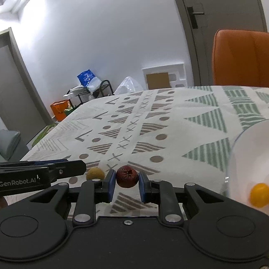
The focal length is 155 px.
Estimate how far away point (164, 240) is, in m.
0.044
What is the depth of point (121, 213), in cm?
16.2
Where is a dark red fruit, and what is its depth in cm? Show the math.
Position in the image: (127, 176)
Opposite edges: (127, 165), (127, 188)
Span in the image = 188 - 165 = 23 px
Real span ~ 1.9 cm
Depth = focal length * real span / span in the image = 155 * 1.9 / 23 = 12.8 cm
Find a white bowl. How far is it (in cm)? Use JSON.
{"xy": [248, 134], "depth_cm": 14.3}
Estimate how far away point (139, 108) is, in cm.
35.8
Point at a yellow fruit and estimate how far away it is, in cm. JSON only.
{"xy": [95, 173], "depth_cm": 19.9}
